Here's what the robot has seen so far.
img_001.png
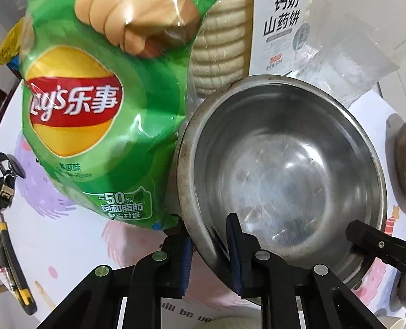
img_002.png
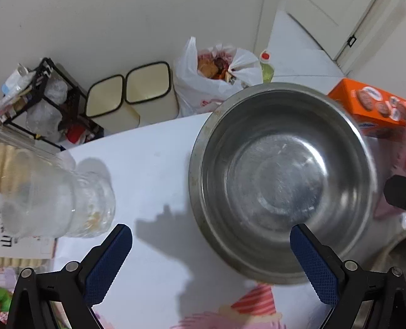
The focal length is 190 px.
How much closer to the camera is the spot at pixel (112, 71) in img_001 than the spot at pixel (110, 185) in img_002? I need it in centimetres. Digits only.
13.2

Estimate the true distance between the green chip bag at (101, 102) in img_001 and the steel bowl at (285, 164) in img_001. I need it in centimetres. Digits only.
15.1

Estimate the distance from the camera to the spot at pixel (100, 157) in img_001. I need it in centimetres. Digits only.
9.4

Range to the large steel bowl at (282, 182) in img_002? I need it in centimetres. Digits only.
19.2

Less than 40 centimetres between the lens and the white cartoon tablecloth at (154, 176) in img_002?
yes

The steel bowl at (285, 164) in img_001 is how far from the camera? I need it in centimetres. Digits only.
16.2

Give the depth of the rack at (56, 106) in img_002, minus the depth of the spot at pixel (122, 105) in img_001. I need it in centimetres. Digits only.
48.0

